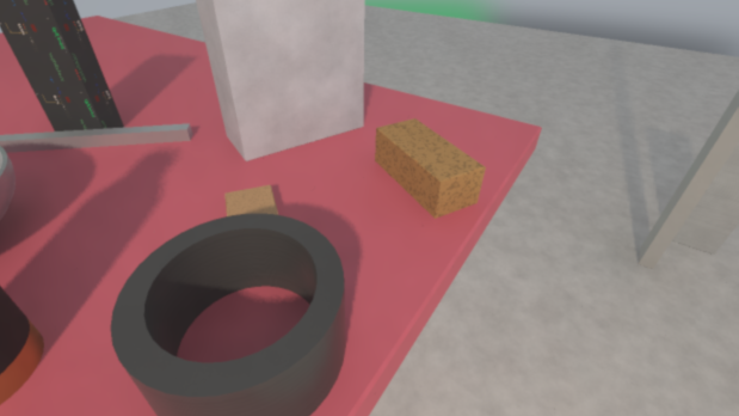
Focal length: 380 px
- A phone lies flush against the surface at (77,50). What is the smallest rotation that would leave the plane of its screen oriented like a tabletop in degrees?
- 89 degrees
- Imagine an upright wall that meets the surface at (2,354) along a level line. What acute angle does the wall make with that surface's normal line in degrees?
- 90 degrees
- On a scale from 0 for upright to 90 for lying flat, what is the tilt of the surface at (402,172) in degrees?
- 0 degrees
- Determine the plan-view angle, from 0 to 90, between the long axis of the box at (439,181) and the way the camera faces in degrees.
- 30 degrees
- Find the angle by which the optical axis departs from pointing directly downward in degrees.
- 51 degrees
